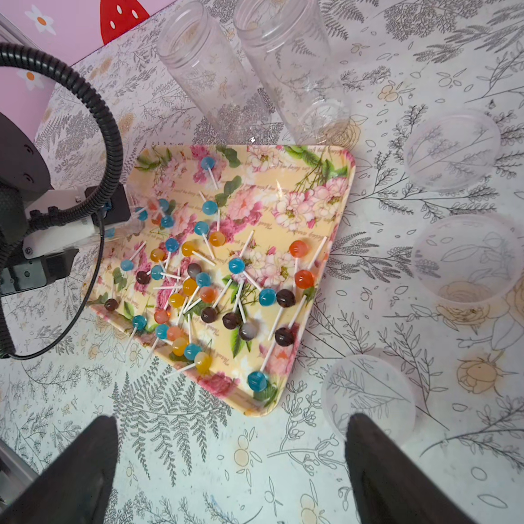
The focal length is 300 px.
Operator: Which side of the round translucent plastic lid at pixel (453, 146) do I nudge, right or left, so it ends up farther from the middle of the image?
Robot: left
Operator: Would at least one of these be false in the camera view: 'the round translucent plastic lid is right of the gripper', 'the gripper is left of the round translucent plastic lid'?
Robot: no
